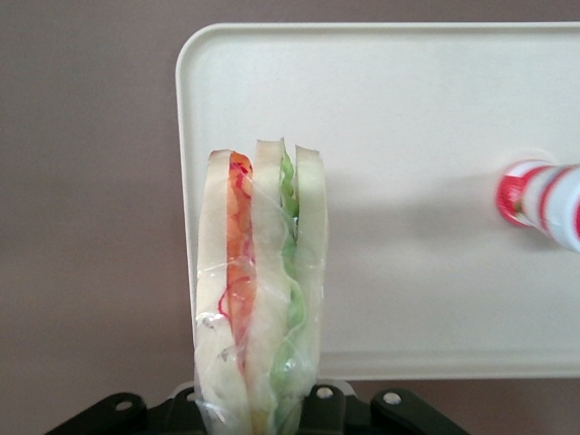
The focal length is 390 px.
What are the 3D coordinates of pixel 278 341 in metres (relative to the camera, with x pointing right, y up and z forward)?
(-0.003, -0.036, 0.113)

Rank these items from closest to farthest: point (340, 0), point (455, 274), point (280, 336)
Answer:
point (280, 336)
point (340, 0)
point (455, 274)

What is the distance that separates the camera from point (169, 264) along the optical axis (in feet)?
0.996

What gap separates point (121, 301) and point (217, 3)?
0.763 ft

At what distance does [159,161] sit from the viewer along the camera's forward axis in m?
0.288

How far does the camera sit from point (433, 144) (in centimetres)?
28.0

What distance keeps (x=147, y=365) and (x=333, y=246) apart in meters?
0.182

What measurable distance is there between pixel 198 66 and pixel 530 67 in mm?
231

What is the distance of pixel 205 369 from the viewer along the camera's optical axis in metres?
0.111

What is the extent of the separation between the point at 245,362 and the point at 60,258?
0.835 feet

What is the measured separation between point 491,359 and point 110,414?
304mm

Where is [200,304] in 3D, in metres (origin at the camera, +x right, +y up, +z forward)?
(-0.027, -0.026, 0.119)

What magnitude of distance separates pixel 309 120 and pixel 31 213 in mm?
221

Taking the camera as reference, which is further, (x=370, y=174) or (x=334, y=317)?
(x=334, y=317)

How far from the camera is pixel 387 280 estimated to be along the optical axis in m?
0.301

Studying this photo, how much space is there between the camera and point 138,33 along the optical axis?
27.1 cm

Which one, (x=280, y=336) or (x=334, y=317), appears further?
(x=334, y=317)

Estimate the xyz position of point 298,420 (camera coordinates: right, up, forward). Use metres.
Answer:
(0.002, -0.055, 0.106)

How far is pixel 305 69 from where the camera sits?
272 mm

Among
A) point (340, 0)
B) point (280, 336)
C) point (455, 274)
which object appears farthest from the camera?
point (455, 274)

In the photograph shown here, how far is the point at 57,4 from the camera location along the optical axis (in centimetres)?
26.8

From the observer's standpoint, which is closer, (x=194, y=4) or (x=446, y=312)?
(x=194, y=4)

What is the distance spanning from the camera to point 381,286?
0.990ft
